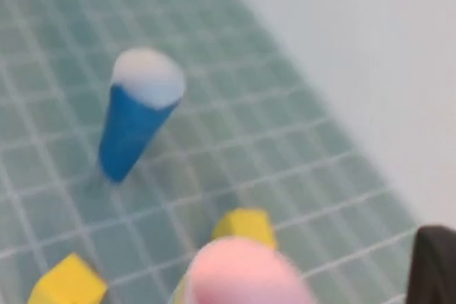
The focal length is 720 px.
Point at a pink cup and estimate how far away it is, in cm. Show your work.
Location: (243, 302)
Opposite edges: (178, 296), (310, 296)
Span in the image = 310 − 178 = 132 px
True span ≈ 8.3 cm
Distance from the camera = focal length × true span ÷ span in the image = 720 × 8.3 ÷ 132 = 45.3 cm
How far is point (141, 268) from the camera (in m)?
0.578
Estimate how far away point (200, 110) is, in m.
0.733
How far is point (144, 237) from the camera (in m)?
0.599
